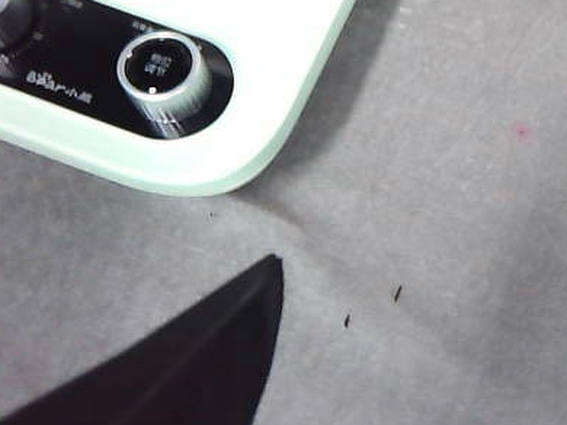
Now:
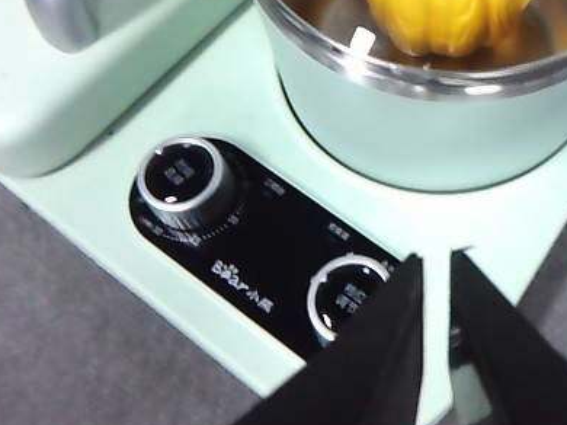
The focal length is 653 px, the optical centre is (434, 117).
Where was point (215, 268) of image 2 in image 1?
[30, 78]
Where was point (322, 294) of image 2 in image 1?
[131, 68]
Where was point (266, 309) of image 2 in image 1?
[87, 101]
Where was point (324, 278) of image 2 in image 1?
[130, 54]
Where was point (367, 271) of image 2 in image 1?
[167, 40]
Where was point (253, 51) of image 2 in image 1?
out of view
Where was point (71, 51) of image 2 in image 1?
out of view
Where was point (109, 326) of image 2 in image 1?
out of view
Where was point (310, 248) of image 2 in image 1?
[115, 40]
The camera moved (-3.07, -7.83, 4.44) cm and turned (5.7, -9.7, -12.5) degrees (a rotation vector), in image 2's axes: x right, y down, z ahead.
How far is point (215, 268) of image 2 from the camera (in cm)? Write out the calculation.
Match in image 1: (30, 78)
Lens distortion: small
With the camera's turn undone = (30, 78) rotated by (-5.7, 9.7, 12.5) degrees = (180, 76)
Shift in y = 76 − 268 = -192 px
Pixels from centre = 76 − 117 = -41 px
Depth = (focal length × move down − pixels from centre × move ahead) / shift = (653 × (-7.83) − (-41) × 4.44) / (-192) = (-5112.99 − (-182.04)) / (-192) = -4930.95 / (-192) = 25.7 cm
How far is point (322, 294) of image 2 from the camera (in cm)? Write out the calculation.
Match in image 1: (131, 68)
Lens distortion: small
With the camera's turn undone = (131, 68) rotated by (-5.7, 9.7, 12.5) degrees = (267, 85)
Shift in y = 85 − 294 = -209 px
Pixels from centre = 85 − 117 = -32 px
Depth = (focal length × move down − pixels from centre × move ahead) / shift = (653 × (-7.83) − (-32) × 4.44) / (-209) = (-5112.99 − (-142.08)) / (-209) = -4970.91 / (-209) = 23.8 cm
